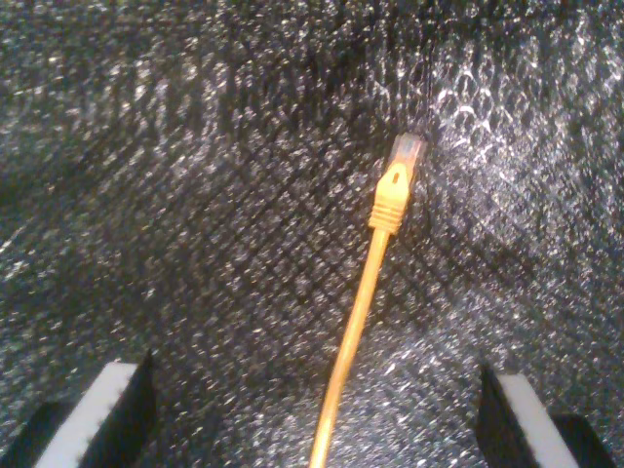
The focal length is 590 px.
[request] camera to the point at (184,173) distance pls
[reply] about 23.6 centimetres
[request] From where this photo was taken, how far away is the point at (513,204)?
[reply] about 23.4 centimetres
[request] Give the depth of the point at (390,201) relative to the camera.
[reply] about 22.4 centimetres
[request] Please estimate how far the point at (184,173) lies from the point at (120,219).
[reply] about 3.3 centimetres
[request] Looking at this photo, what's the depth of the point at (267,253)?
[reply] about 24.0 centimetres
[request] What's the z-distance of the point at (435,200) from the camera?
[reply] about 23.6 centimetres
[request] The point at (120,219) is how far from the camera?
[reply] about 24.0 centimetres
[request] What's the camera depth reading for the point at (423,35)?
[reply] about 22.5 centimetres
